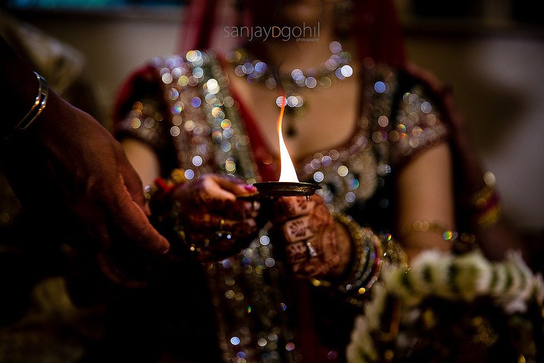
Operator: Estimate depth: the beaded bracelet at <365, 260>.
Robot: 66.6 cm
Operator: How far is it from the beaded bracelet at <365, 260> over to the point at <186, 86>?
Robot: 40.6 cm
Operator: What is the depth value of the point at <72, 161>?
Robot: 54.4 cm
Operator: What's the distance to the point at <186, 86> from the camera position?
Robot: 90.4 cm
